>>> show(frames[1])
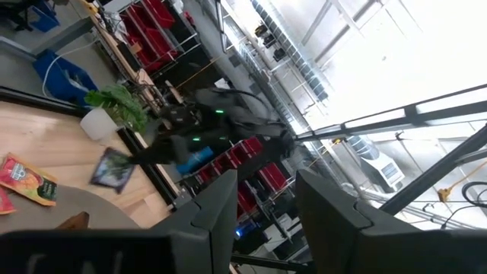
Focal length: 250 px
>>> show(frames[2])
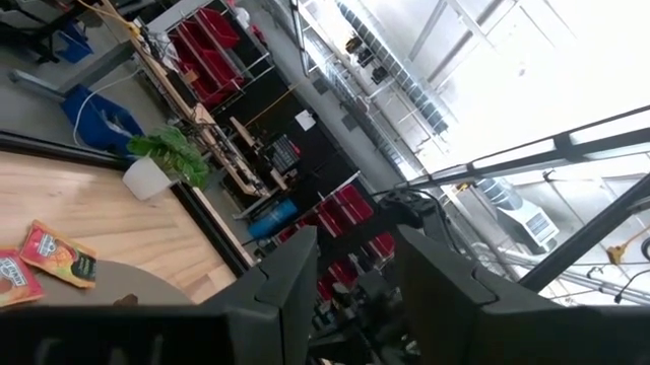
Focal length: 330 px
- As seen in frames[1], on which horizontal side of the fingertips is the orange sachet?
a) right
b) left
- b
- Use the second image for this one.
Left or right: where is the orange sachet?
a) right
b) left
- b
